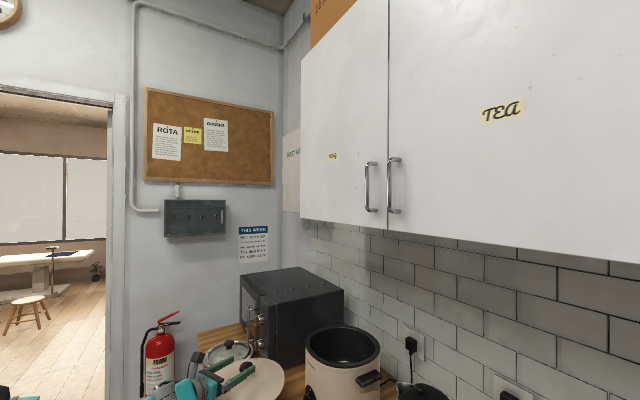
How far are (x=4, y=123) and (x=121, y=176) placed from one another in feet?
17.537

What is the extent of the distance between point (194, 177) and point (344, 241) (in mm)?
1057

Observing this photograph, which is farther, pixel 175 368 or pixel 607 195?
pixel 175 368

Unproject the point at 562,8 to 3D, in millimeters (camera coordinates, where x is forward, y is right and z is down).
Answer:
(315, 303, -240)

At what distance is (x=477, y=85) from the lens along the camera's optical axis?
402 millimetres

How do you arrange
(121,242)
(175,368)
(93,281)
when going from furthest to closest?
1. (93,281)
2. (175,368)
3. (121,242)

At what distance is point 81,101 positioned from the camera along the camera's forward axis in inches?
54.10

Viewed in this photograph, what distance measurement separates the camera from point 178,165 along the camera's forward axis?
1.567 m

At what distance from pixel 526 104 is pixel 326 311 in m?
0.993

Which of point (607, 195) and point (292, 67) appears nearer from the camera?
point (607, 195)

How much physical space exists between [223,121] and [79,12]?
0.865 metres

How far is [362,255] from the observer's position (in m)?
1.113

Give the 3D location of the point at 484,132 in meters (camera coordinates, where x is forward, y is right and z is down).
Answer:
(0.393, 0.256, -0.105)

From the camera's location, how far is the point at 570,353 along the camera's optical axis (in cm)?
53.3

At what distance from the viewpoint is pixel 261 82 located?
1850mm

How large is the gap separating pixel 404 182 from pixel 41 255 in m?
6.046

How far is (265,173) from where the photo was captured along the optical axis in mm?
1851

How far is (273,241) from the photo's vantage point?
1.897 meters

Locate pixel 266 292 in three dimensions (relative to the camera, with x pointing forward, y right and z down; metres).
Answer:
(1.088, -0.231, 0.399)

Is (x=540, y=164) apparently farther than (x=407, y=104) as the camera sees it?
No

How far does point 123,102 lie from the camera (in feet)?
4.691

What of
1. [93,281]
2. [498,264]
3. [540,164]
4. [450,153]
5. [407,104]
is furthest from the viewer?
[93,281]

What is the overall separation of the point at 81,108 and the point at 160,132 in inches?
149.14
